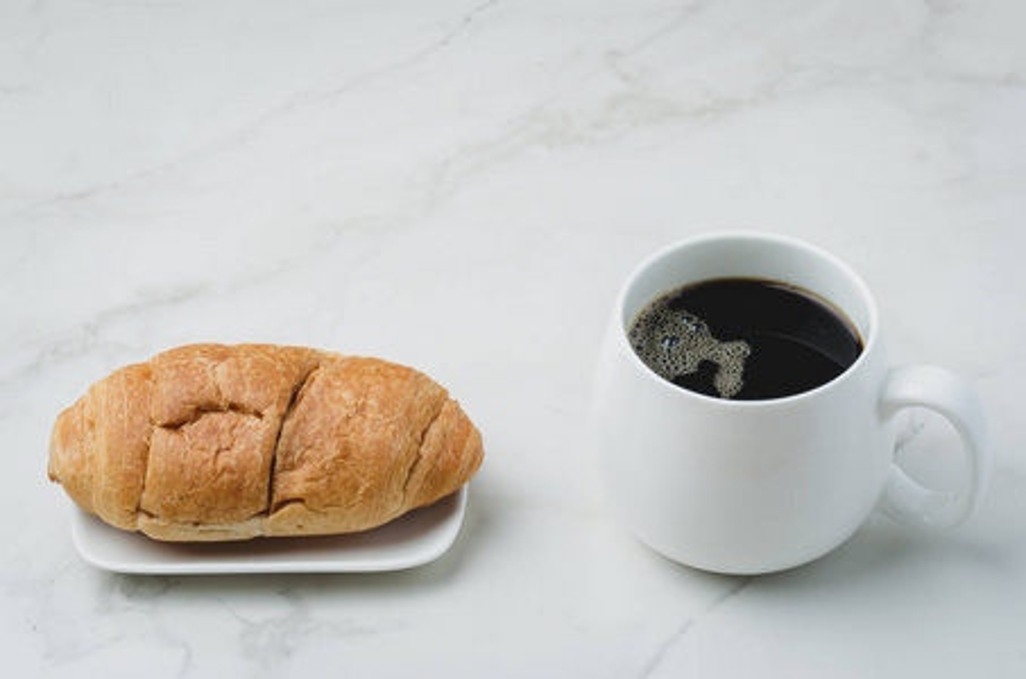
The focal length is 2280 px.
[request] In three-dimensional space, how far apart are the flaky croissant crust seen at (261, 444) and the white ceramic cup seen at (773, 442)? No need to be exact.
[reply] 16 cm
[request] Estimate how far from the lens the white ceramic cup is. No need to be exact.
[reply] 68 cm
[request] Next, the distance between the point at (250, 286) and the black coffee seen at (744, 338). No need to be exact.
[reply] 23 cm
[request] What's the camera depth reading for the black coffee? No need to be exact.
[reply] 72 cm
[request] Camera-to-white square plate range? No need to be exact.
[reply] 74 cm
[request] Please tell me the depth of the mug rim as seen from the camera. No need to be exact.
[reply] 73 cm
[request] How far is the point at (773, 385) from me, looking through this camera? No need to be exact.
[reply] 70 cm
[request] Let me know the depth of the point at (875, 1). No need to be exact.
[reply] 98 cm
